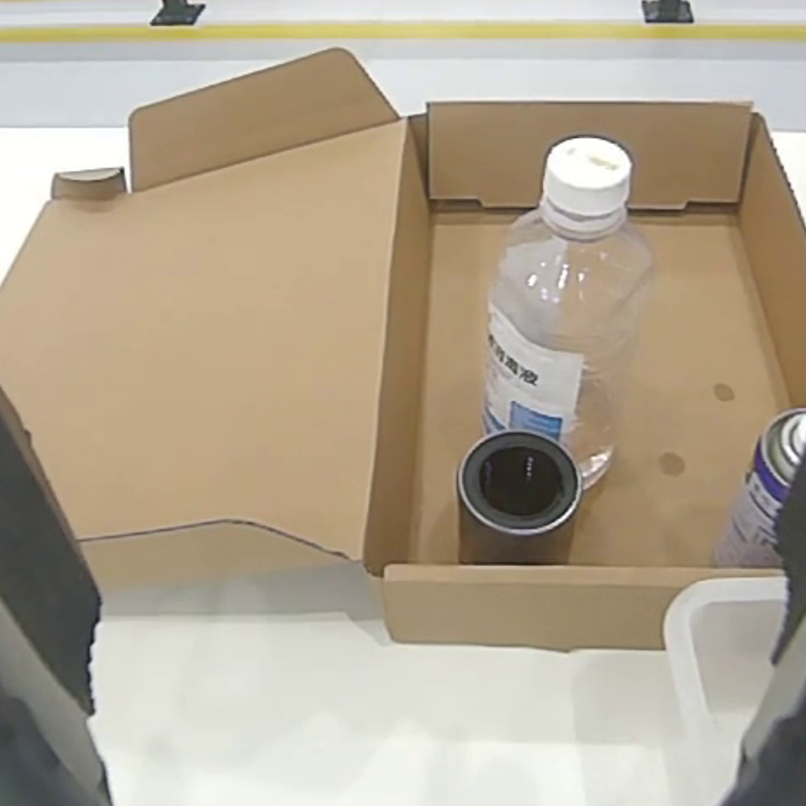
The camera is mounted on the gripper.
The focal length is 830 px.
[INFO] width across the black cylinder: 2.0 inches
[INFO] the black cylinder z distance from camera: 13.8 inches
